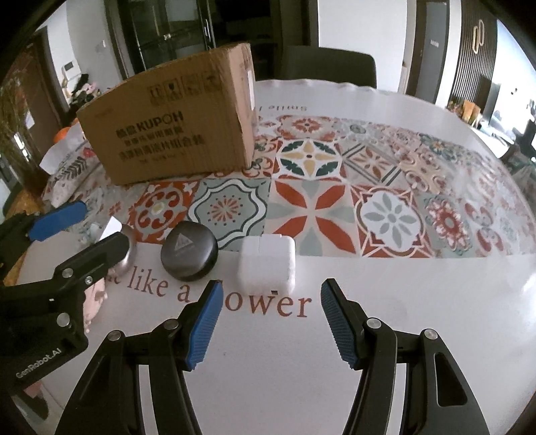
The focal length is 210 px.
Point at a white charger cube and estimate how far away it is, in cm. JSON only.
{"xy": [268, 264], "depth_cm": 14.9}
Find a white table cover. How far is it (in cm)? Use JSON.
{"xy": [419, 318], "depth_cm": 13.6}
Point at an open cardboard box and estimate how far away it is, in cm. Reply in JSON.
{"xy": [174, 124], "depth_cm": 18.9}
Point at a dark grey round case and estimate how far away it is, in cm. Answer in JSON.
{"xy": [189, 254], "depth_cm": 16.0}
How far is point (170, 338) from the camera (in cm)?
6.4
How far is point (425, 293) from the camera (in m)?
0.15
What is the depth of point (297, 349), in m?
0.14
